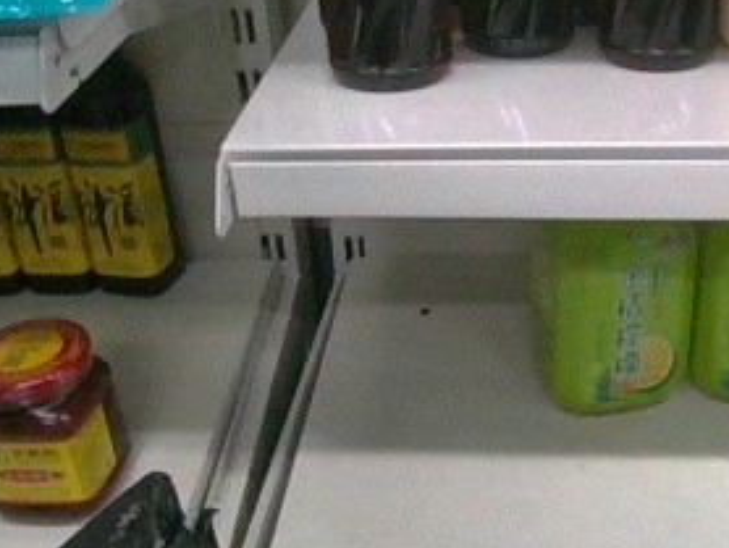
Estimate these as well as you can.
Prompt: Which would the camera see as farther away: the spot at <156, 426> or the spot at <53, 371>? Return JSON.
Response: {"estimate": "spot at <156, 426>"}

Prompt: Pick the farther one: the spot at <342, 308> or the spot at <599, 245>. Return JSON.
Response: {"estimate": "spot at <342, 308>"}

Prompt: how far away is the spot at <103, 523> from the camera in this shot
Use cm. Round it. Return JSON.
Response: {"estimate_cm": 9}

Prompt: Camera distance of the spot at <310, 250>? Use cm. Round it. Return JSON.
Response: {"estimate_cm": 95}

Prompt: distance camera the spot at <669, 546>
Use cm. Round it. Return JSON.
Response: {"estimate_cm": 61}

